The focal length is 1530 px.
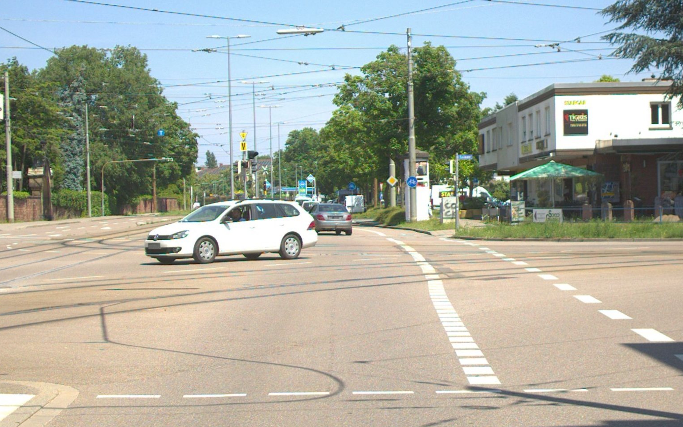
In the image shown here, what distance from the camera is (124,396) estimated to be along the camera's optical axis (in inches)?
470

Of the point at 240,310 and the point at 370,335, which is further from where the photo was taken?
the point at 240,310

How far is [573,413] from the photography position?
10.8 metres

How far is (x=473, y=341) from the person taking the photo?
1597cm

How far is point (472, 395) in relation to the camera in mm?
11861

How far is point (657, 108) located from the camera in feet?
251

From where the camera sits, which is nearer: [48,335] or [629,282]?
[48,335]

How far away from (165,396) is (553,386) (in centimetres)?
312

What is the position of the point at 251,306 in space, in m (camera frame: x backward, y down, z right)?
(-21.66, 1.31, -1.28)

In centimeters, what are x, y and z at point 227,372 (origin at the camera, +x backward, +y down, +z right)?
(-1358, 141, -101)

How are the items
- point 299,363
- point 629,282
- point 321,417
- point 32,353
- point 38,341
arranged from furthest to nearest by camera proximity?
1. point 629,282
2. point 38,341
3. point 32,353
4. point 299,363
5. point 321,417

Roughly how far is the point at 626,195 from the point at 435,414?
66.9 m

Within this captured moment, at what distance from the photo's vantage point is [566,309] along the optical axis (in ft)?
66.6

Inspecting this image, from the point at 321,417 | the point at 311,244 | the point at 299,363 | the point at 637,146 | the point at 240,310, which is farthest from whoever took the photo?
the point at 637,146

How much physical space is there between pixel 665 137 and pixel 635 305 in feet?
173

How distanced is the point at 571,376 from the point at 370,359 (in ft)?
7.40

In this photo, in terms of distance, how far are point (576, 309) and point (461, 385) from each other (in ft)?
26.7

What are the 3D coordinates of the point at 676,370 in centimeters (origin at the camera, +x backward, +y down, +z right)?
(-1335, 137, 294)

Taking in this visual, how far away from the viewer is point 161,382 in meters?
12.9

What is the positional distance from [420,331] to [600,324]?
7.43 ft

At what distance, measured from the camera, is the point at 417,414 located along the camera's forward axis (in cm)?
1101

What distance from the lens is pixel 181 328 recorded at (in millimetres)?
17955

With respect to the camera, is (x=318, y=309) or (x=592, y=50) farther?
(x=592, y=50)
